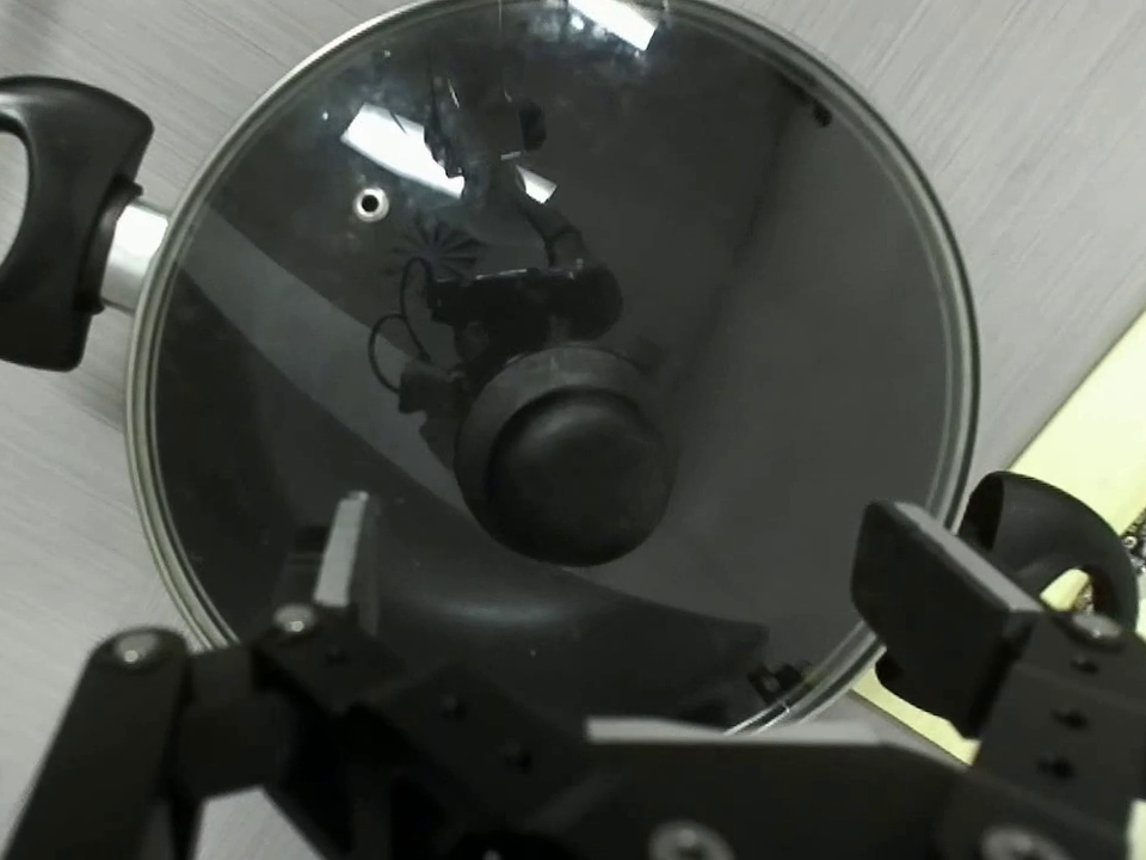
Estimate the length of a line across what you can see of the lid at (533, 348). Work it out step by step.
True size ≈ 24.2 cm
Edge pixels: (141, 312), (975, 389)
Size in pixels = √((975 − 141)² + (389 − 312)²) = 838 px
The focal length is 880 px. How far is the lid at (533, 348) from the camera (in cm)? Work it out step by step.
Depth = focal length × true size / size in pixels = 880 × 24.2 / 838 = 25.4 cm
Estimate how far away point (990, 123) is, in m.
0.345
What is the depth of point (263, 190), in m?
0.238
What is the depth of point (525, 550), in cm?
22.2
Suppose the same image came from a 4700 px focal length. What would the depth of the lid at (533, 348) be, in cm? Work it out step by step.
Depth = focal length × true size / size in pixels = 4700 × 24.2 / 838 = 135.7 cm
